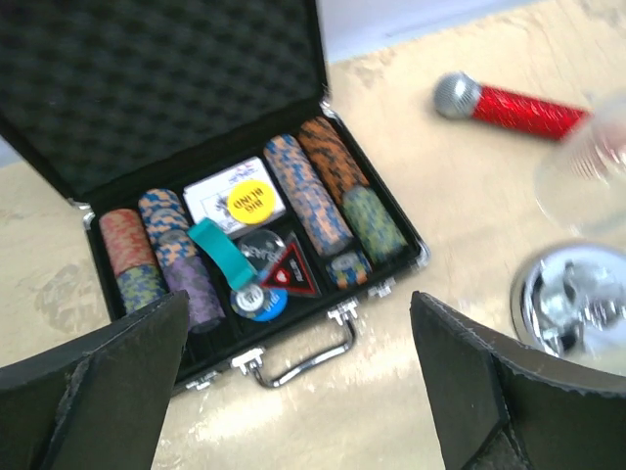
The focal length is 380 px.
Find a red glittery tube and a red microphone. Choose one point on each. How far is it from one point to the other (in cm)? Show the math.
Red glittery tube: at (510, 110), depth ~ 43.2 cm
Red microphone: at (462, 98), depth ~ 43.2 cm
Offset across the image ~ 5.7 cm
Depth offset = 43.2 - 43.2 = 0.0 cm
Total distance = sqrt(offset across the image**2 + depth offset**2) = sqrt(5.7**2 + 0.0**2) = 5.7 cm
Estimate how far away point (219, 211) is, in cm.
39.8
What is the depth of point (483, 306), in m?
0.380
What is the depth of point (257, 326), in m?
0.361
